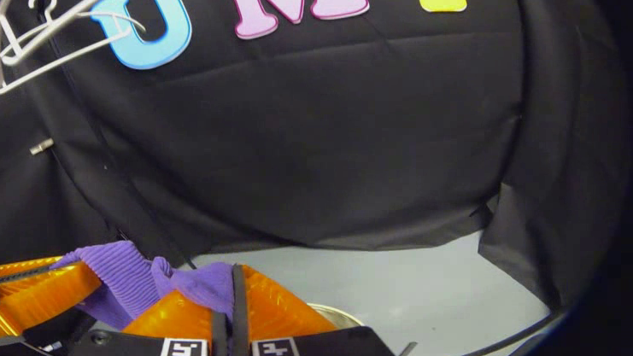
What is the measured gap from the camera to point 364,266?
115.5 centimetres

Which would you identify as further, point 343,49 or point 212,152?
point 212,152

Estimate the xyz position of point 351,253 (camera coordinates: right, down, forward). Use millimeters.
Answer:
(178, 386, 1214)

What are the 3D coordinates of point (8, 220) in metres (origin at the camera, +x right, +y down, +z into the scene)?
(-1.066, 0.253, 0.499)

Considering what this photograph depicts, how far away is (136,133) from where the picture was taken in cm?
72.4

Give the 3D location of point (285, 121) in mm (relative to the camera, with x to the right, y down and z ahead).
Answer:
(-81, -175, 735)

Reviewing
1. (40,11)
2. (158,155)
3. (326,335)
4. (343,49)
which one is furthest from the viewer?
(158,155)

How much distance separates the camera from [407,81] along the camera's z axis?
2.199 ft

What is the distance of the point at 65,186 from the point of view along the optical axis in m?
0.784

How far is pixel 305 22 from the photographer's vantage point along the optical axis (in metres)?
0.556

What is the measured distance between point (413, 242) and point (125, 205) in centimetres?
126.7

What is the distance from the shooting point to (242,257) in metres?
1.267

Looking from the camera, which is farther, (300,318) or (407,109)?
(407,109)

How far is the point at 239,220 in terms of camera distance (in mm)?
1033

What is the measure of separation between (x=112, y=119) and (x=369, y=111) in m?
0.807

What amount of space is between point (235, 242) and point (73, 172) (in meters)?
0.804

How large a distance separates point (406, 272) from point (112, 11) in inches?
59.62

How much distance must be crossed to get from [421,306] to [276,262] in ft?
2.336

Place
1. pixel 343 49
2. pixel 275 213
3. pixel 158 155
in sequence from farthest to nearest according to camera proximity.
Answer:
pixel 275 213 → pixel 158 155 → pixel 343 49

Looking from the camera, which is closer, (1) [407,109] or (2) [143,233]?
(1) [407,109]

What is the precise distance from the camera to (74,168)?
75.5 centimetres

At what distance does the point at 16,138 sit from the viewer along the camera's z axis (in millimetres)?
537

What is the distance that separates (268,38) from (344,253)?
1.028m
